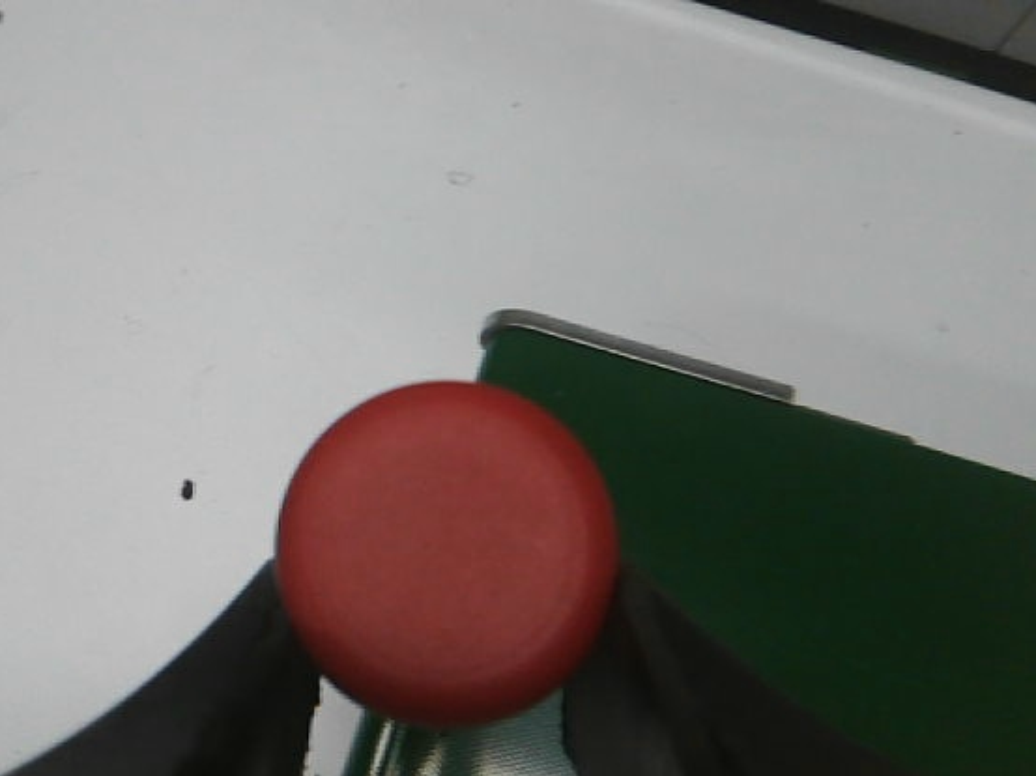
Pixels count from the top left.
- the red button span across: 1.5 in
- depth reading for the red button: 4.0 in
